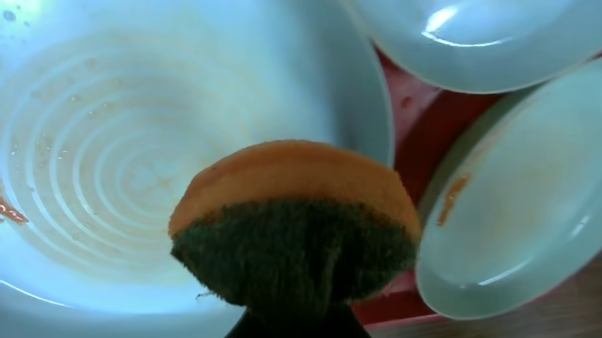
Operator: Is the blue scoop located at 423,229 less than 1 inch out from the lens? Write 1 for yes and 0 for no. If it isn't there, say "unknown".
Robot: unknown
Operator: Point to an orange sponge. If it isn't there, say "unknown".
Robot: 296,201
